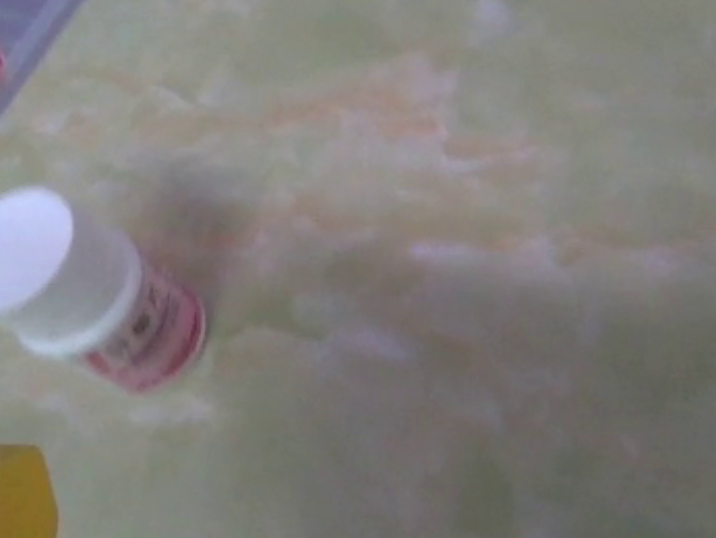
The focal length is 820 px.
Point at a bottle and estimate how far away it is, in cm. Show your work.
Position in the image: (38, 267)
Edges: (40, 357), (121, 232)
Size in the image = sqrt((121 - 40)**2 + (357 - 232)**2) = 149 px
Real size ~ 2.8 cm
Depth = focal length * real size / size in the image = 820 * 2.8 / 149 = 15.4 cm
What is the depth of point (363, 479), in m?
0.163
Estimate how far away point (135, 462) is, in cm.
17.6
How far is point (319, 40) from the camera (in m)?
0.224
